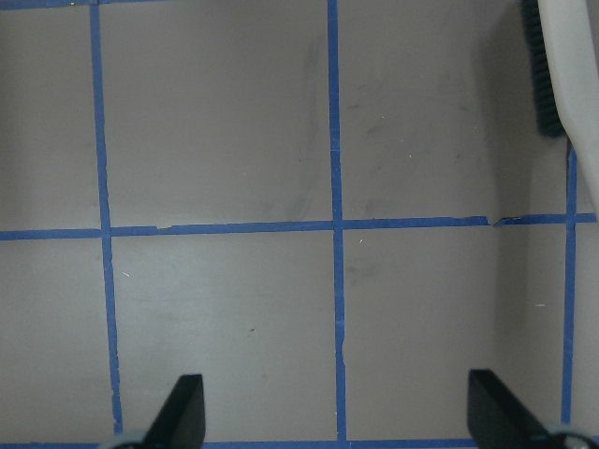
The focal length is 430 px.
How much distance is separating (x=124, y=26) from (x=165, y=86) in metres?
0.073

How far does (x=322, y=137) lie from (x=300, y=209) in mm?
77

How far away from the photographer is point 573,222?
44.0 centimetres

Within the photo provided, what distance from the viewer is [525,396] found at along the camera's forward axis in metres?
0.455

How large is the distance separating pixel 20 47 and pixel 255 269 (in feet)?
1.101

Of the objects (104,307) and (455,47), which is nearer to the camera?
(455,47)

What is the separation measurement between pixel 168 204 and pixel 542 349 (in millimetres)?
420

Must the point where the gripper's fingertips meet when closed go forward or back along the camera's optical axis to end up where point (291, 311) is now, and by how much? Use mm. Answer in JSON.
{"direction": "forward", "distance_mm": 297}

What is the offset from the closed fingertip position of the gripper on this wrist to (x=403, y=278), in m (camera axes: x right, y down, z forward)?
(0.092, -0.001, 0.290)

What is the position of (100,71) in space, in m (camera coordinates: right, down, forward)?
(-0.210, -0.154, 0.444)

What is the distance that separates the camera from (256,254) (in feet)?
1.488

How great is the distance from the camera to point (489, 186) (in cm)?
44.0

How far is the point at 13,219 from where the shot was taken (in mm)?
458

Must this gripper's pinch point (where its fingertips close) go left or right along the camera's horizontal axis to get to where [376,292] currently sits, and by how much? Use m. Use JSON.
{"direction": "right", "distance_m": 0.064}

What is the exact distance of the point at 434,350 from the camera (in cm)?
45.4

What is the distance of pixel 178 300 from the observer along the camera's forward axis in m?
0.460

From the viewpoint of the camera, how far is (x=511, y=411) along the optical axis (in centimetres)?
11.7

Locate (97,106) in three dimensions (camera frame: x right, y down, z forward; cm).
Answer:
(-21.4, -12.0, 44.7)

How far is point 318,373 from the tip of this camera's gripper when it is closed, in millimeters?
318

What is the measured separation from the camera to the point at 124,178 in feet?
1.482

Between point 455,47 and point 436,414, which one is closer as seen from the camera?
point 455,47

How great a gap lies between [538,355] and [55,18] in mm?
610

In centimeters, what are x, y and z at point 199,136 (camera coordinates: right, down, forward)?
(-10.9, -8.8, 44.6)

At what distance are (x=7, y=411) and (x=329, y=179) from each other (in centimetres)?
43.8
